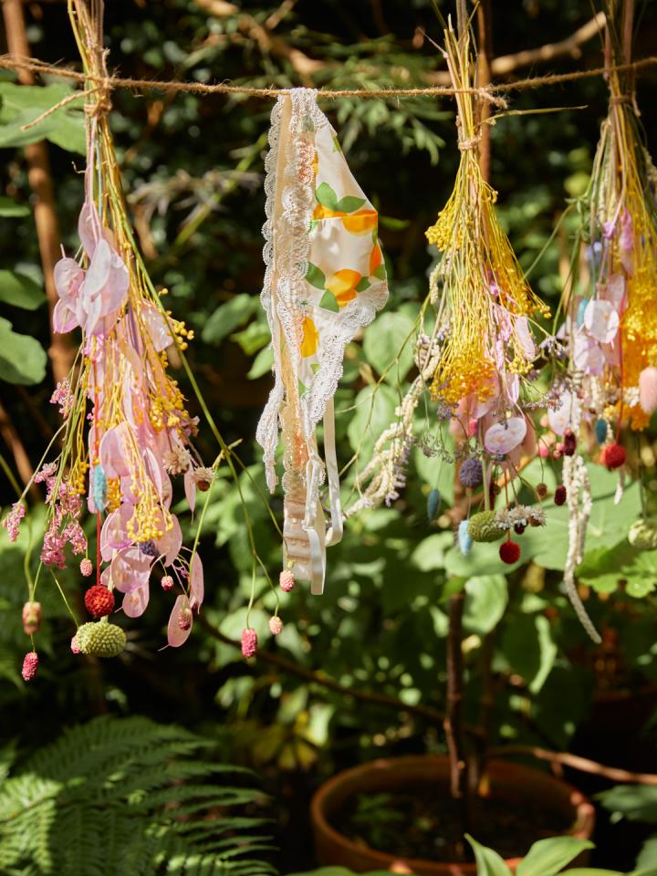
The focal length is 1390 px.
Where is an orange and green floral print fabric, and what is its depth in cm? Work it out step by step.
Location: (340, 252)
Opposite edges: (313, 369), (328, 124)
Apparent size = sqrt((328 - 313)**2 + (369 - 124)**2) = 245 px
True size ~ 19.1 cm
Distance = focal length * true size / apparent size = 1390 * 19.1 / 245 = 108.4 cm
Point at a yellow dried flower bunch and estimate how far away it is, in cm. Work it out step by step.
Location: (475, 269)
Opposite edges: (448, 28), (484, 401)
Apparent size = sqrt((484 - 448)**2 + (401 - 28)**2) = 375 px
True size ~ 30.2 cm
Distance = focal length * true size / apparent size = 1390 * 30.2 / 375 = 111.9 cm
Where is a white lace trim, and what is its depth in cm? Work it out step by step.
Location: (294, 272)
Opposite edges: (286, 485), (294, 88)
Apparent size = sqrt((294 - 286)**2 + (485 - 88)**2) = 397 px
True size ~ 30.6 cm
Distance = focal length * true size / apparent size = 1390 * 30.6 / 397 = 107.1 cm
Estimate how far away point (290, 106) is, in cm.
107.0
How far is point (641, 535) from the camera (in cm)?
119.8
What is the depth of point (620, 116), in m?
1.180
